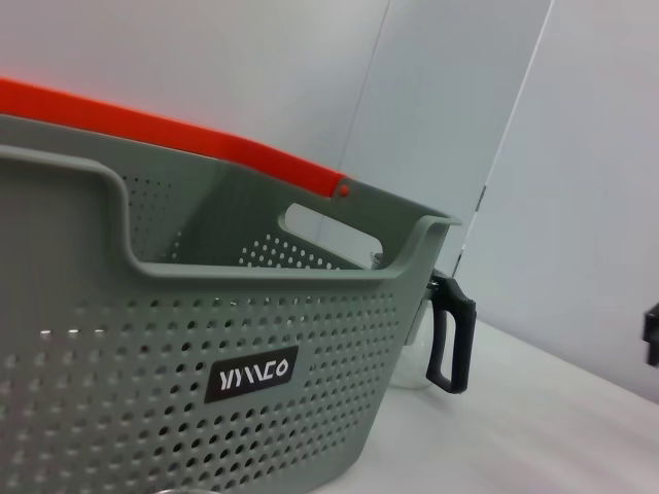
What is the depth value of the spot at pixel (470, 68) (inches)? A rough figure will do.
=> roughly 34 inches
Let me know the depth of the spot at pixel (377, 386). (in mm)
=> roughly 422 millimetres
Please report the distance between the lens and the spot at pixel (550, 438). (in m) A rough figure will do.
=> roughly 0.63 metres
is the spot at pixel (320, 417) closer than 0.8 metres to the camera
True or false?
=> true
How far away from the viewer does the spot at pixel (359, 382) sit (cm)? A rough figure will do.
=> roughly 40 centimetres
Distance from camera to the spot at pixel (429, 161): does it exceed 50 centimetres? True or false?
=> true
